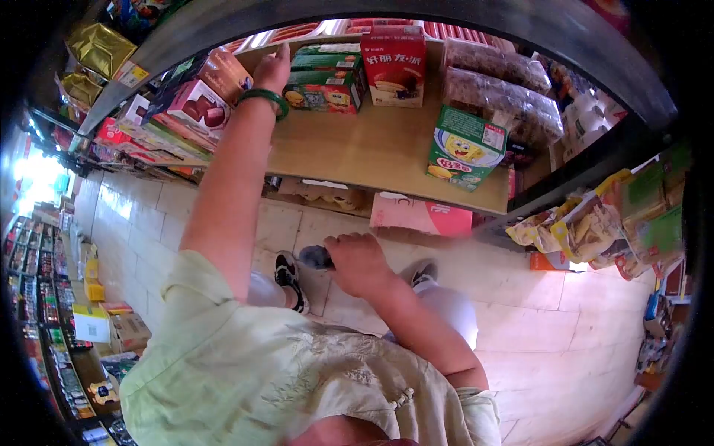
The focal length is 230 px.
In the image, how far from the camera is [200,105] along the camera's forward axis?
24.9cm

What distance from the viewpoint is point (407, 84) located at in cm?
34.0

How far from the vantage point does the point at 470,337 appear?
32.7 centimetres

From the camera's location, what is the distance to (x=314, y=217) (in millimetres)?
937

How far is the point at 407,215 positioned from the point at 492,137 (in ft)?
1.007

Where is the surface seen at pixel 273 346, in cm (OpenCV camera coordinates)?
(-8.1, 13.0, 20.8)

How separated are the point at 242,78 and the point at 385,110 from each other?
30.5cm

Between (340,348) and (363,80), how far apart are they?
0.469 meters

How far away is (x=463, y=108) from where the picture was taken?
9.45 inches

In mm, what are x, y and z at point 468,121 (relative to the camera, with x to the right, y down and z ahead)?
(140, -120, 225)

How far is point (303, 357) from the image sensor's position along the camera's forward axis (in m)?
0.221

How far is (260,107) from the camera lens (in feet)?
0.889

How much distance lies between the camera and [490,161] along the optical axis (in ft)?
0.778

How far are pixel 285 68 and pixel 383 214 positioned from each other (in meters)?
0.370

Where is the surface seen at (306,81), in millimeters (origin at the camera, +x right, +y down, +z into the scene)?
(-81, -263, 360)

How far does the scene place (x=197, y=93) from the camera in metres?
0.231
